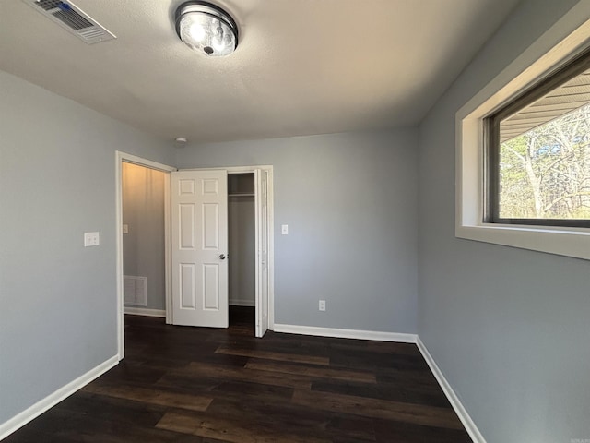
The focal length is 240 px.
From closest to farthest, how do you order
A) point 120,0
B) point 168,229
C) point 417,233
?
point 120,0
point 417,233
point 168,229

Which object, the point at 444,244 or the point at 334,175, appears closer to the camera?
the point at 444,244

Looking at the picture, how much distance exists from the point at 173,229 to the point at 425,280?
3.09 metres

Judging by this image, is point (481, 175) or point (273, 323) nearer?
point (481, 175)

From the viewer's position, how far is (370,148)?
2.82 metres

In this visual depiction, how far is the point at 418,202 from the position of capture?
8.88 feet

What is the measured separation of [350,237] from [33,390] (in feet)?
9.73

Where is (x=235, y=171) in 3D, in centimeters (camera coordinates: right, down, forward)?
(-78, -66, 317)

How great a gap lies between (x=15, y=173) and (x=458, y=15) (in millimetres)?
2854

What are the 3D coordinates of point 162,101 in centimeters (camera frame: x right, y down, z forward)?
(-112, -101, 205)

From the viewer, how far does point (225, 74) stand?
1.67 meters

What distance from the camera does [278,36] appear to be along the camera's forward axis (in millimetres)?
1327

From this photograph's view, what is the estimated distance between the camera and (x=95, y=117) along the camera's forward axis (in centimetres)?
222

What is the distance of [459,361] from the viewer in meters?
1.73

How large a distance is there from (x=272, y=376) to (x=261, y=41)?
2521mm

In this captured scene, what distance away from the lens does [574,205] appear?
1011 mm

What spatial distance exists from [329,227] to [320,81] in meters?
1.60

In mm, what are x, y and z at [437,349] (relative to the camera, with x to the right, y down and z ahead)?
(1257, 1127, 2143)

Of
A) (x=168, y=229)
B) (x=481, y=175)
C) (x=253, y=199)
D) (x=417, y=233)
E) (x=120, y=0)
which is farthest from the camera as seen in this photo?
(x=253, y=199)

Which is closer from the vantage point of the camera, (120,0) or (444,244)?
(120,0)

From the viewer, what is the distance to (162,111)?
7.34ft

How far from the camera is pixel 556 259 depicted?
3.13ft

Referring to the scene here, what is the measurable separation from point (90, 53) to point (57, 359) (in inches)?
87.8
